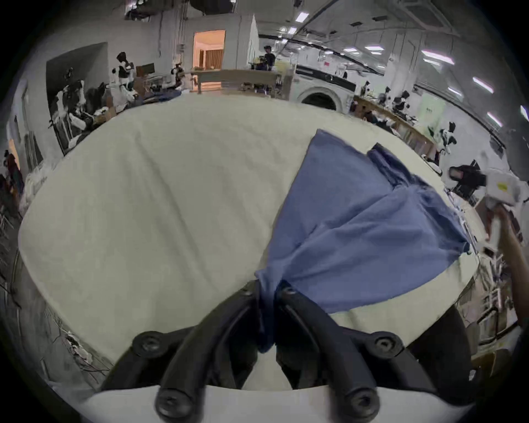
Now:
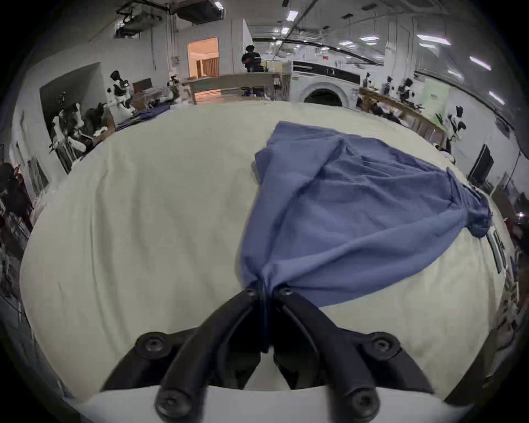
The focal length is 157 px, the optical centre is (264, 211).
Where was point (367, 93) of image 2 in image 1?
[362, 101]
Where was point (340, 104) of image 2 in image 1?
[335, 108]
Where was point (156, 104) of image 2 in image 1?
[158, 90]
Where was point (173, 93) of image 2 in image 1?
[176, 80]
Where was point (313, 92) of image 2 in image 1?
[310, 95]
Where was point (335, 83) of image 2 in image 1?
[332, 89]
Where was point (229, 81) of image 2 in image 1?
[236, 76]
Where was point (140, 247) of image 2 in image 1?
[194, 172]
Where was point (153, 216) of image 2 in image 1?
[202, 158]
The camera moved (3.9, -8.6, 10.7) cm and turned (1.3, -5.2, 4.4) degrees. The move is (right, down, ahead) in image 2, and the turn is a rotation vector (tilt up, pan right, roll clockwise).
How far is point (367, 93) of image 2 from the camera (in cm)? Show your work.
Match in image 1: (362, 101)
Lens distortion: too large to triangulate
Depth ≈ 86.8 cm
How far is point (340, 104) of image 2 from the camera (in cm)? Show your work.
Match in image 1: (335, 108)
Lens distortion: too large to triangulate
Depth ≈ 101.4 cm
